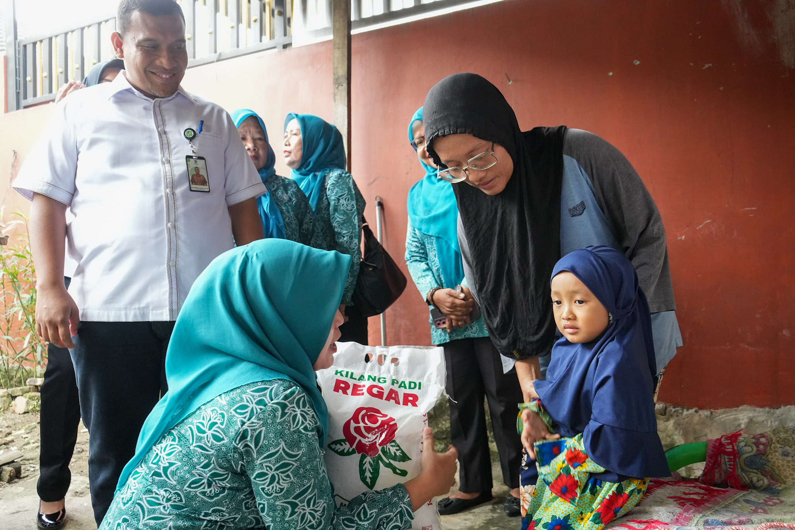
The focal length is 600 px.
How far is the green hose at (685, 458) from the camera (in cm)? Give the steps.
Edges: (666, 459), (706, 445)
Actual span ≈ 10.9 cm
Span in the image = sqrt((706 - 666)^2 + (459 - 445)^2) = 42 px
Distance from the camera = focal length * actual span / span in the image = 600 * 10.9 / 42 = 155.7 cm
